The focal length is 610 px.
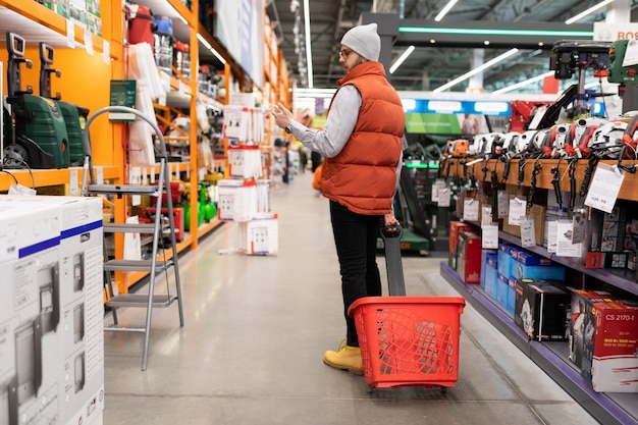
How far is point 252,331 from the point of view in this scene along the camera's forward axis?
3766mm

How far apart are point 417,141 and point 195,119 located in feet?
8.59

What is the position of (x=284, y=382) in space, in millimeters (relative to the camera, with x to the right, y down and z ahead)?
(-165, 822, 2924)

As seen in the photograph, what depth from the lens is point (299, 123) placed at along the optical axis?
2889mm

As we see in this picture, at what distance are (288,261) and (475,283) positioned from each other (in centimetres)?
220

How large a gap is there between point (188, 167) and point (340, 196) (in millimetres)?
3967

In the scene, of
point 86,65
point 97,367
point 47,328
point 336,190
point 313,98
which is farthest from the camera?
point 313,98

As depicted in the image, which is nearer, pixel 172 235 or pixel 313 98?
pixel 172 235

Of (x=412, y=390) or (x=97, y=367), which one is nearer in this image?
(x=97, y=367)

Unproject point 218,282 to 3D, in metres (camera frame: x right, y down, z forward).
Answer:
(-0.85, 0.60, 5.14)

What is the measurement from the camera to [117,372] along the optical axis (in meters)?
3.00

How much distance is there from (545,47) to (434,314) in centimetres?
482

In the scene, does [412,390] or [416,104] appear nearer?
[412,390]

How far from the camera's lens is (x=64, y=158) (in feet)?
10.7

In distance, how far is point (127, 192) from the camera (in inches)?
130

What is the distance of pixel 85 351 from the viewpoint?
5.25ft

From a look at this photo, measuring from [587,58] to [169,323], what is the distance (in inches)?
127

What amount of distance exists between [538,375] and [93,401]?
2252mm

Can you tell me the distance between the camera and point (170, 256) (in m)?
5.84

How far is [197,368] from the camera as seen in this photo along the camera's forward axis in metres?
3.09

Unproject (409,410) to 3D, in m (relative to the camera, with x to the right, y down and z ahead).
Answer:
(0.39, 0.86, 2.62)

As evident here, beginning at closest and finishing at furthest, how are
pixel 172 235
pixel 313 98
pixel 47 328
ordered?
pixel 47 328 → pixel 172 235 → pixel 313 98

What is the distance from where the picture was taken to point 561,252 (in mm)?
2795
